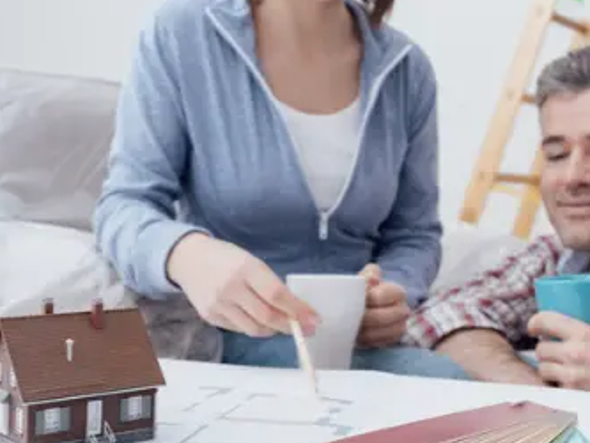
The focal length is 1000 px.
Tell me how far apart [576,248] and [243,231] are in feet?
1.22

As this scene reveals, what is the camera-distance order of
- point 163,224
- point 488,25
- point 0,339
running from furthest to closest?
1. point 488,25
2. point 163,224
3. point 0,339

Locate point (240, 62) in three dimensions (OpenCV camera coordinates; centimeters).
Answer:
(-6, -18, 112)

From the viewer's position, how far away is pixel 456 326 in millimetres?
1086

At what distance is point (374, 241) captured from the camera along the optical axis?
3.98ft

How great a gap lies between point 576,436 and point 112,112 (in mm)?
999

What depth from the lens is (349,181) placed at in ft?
3.67

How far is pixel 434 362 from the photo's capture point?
981 mm

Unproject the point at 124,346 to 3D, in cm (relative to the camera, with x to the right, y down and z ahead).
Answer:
(-11, 8, 64)

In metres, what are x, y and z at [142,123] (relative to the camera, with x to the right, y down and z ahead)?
(-0.16, -0.11, 1.10)

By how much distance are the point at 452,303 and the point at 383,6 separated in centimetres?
38

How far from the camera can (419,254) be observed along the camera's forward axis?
120 cm

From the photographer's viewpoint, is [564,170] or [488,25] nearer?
[564,170]

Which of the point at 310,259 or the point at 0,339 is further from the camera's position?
the point at 310,259

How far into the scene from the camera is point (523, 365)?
40.0 inches

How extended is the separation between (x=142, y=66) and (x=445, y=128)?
1.49 m

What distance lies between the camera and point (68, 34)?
102 inches

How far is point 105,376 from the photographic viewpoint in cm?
61

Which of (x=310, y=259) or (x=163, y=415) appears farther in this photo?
(x=310, y=259)

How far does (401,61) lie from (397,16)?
4.42 ft

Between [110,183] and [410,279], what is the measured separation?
0.35 m

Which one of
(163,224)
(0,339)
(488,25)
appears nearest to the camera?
(0,339)

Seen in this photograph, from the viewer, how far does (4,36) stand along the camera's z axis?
258cm
